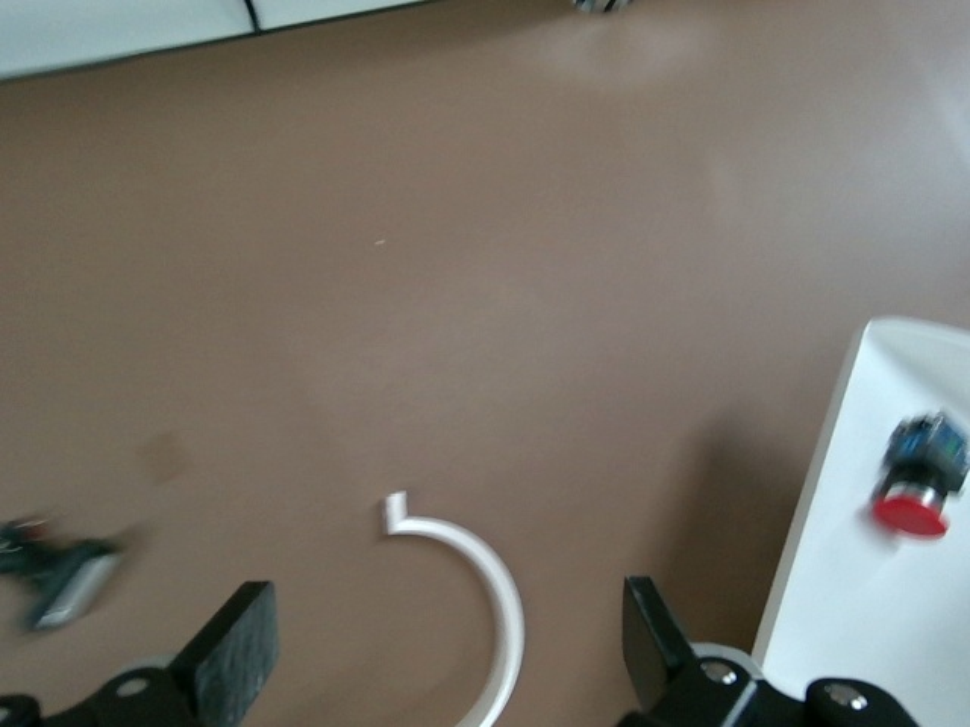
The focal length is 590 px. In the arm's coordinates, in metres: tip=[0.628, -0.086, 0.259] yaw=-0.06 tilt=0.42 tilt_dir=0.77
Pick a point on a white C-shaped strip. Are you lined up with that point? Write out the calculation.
White C-shaped strip: pixel (399, 523)
Spot straight below the gripper: (368, 540)
Gap right in the picture ≈ 0.019 m
Gap up in the picture ≈ 0.011 m
Picture right, in the arm's axes = (cos(yaw), sin(yaw)) = (cos(-0.06), sin(-0.06)) = (0.998, -0.060)
Picture up, in the arm's axes = (-sin(yaw), cos(yaw)) = (0.060, 0.998)
Move = gap right × picture right + gap up × picture up = 0.019 × (0.998, -0.060) + 0.011 × (0.060, 0.998) = (0.020, 0.010) m
Goal = tip + move = (0.628, -0.086) + (0.020, 0.010) = (0.648, -0.076) m
Length of the move = √(0.020² + 0.010²) = 0.022 m
Lined up (within 0.02 m)? 0.022 ≥ 0.02, so no
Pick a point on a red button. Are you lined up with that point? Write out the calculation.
Red button: pixel (907, 515)
Spot straight below the gripper: (368, 540)
Gap right in the picture ≈ 0.307 m
Gap up in the picture ≈ 0.011 m
Picture right, in the arm's axes = (cos(yaw), sin(yaw)) = (cos(-0.06), sin(-0.06)) = (0.998, -0.060)
Picture up, in the arm's axes = (-sin(yaw), cos(yaw)) = (0.060, 0.998)
Move = gap right × picture right + gap up × picture up = 0.307 × (0.998, -0.060) + 0.011 × (0.060, 0.998) = (0.307, -0.007) m
Goal = tip + move = (0.628, -0.086) + (0.307, -0.007) = (0.935, -0.093) m
Length of the move = √(0.307² + (-0.007)²) = 0.307 m
Lined up (within 0.02 m)? 0.307 ≥ 0.02, so no
